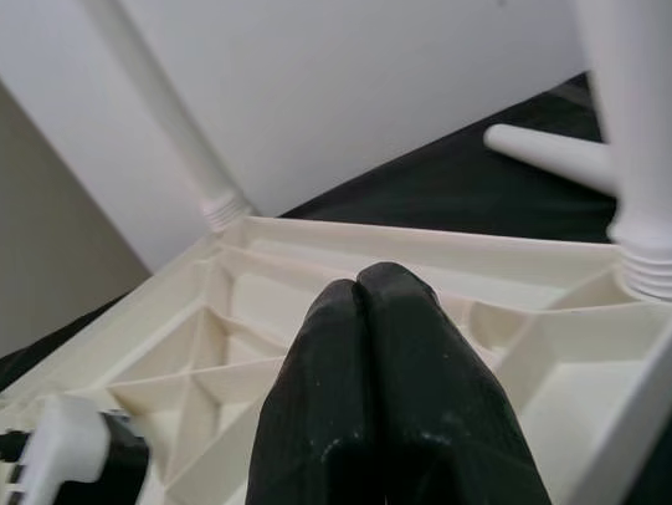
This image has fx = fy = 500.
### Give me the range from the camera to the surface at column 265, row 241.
58.1 cm.

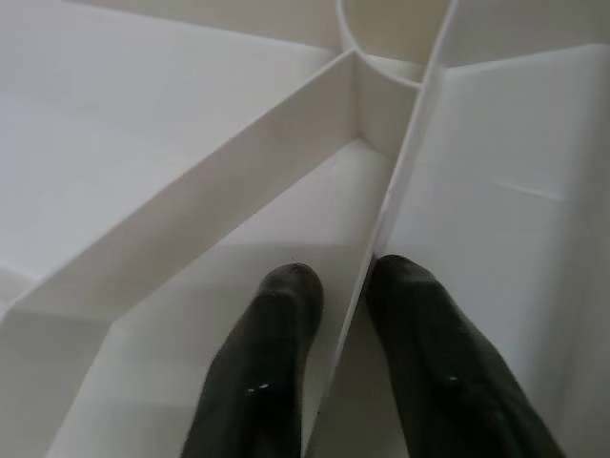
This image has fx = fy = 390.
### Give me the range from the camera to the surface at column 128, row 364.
11.3 cm.

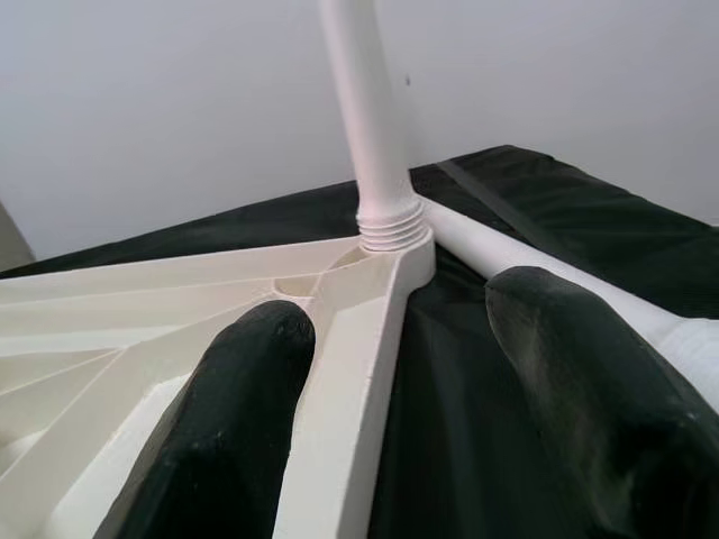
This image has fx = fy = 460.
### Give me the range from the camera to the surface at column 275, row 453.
7.5 cm.

